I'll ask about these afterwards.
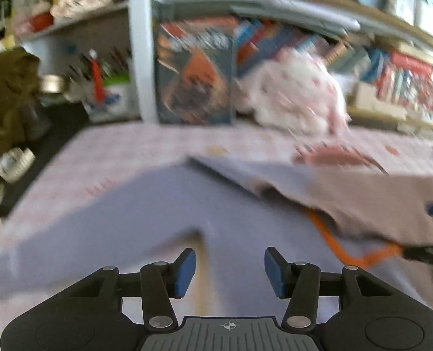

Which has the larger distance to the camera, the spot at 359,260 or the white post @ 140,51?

white post @ 140,51

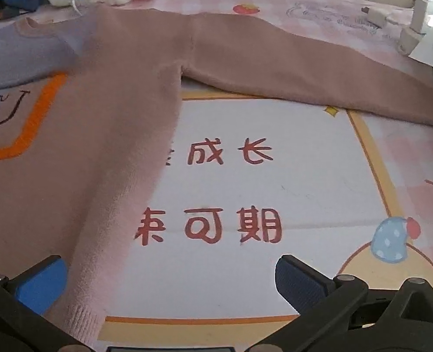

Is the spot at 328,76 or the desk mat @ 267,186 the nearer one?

desk mat @ 267,186

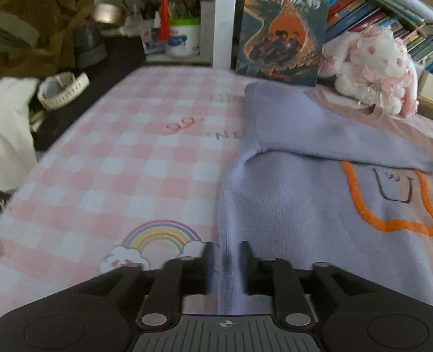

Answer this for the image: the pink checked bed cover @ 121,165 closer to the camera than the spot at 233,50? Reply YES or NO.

YES

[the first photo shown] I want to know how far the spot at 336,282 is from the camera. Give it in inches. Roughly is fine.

3

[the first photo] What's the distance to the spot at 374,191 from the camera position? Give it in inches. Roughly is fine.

12

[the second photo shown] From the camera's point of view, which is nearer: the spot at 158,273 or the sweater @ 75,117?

spot at 158,273

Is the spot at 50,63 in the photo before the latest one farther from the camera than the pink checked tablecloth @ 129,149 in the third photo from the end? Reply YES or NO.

NO

